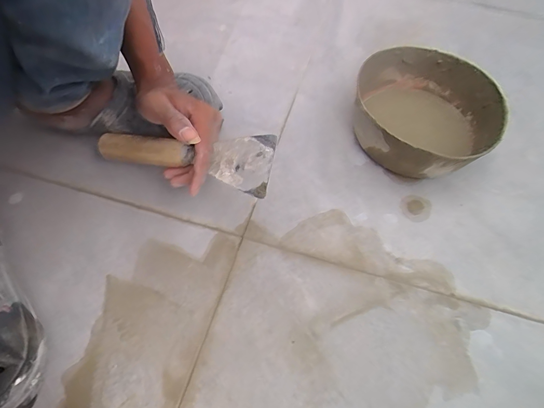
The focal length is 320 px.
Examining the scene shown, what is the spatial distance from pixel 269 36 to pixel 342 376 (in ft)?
1.70

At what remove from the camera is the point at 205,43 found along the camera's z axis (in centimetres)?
53.2

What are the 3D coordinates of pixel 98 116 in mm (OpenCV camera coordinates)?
(-210, -106, 388)

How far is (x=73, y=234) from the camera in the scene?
0.36 metres

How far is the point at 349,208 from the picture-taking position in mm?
394

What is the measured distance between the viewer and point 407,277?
35.4 centimetres

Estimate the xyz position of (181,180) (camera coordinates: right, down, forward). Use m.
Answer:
(-0.103, -0.027, 0.366)

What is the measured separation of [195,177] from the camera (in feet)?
1.14

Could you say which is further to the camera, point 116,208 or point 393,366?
point 116,208

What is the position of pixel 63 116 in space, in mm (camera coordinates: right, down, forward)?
(-253, -107, 389)

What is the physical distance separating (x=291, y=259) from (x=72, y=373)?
0.23 metres

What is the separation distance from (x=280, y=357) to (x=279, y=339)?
16 millimetres

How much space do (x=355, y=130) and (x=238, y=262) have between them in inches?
9.12

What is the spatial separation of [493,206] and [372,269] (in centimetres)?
18.5

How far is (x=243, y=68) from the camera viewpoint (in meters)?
0.51

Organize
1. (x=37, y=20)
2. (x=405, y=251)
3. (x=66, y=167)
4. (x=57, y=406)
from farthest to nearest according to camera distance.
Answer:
(x=66, y=167)
(x=405, y=251)
(x=57, y=406)
(x=37, y=20)

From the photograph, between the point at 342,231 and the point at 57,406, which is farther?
the point at 342,231

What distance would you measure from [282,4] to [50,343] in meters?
0.63

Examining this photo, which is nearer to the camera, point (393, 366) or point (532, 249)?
point (393, 366)

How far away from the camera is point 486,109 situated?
413mm

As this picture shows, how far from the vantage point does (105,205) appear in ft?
1.26

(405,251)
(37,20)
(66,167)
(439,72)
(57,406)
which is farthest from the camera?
(439,72)

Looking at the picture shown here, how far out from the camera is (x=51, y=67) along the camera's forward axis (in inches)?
12.15
